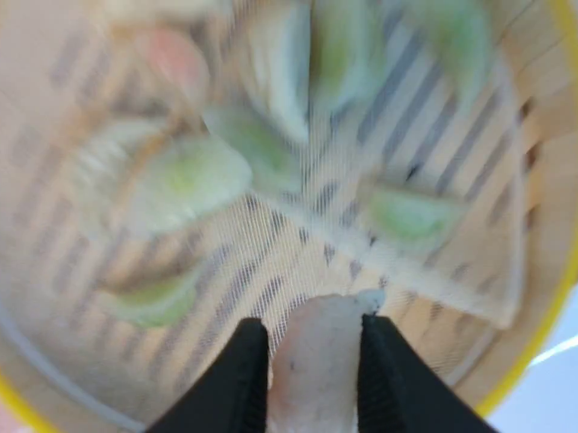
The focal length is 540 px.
**Question:** Can you tell how far the point at (535, 92) is from the camera?
[a] 14.5 cm [b] 22.7 cm
**Answer:** b

**Question:** What's the camera depth reading for the point at (442, 196)?
[a] 49.6 cm [b] 24.5 cm
**Answer:** b

**Question:** The point at (535, 92) is how far from the point at (214, 112)?
[a] 29.5 cm [b] 13.4 cm
**Answer:** b

**Question:** Compute the depth of the point at (214, 112) in camera coordinates.
[a] 8.0 cm [b] 22.7 cm [c] 13.4 cm [d] 4.7 cm
**Answer:** b

**Question:** Work out how far the point at (497, 162) is from the point at (425, 328).
[a] 8.2 cm [b] 15.9 cm
**Answer:** a

**Question:** If I'm looking through this camera, how far away is the point at (425, 328)?
[a] 104.3 cm [b] 25.2 cm [c] 65.0 cm [d] 40.5 cm
**Answer:** b

**Question:** How far away does the point at (199, 68) sit from the point where this was shot?
[a] 12.4 cm [b] 6.7 cm [c] 23.1 cm [d] 3.6 cm
**Answer:** c

**Question:** What is the distance between the camera and the point at (393, 26)?
[a] 12.0 cm [b] 23.5 cm
**Answer:** b

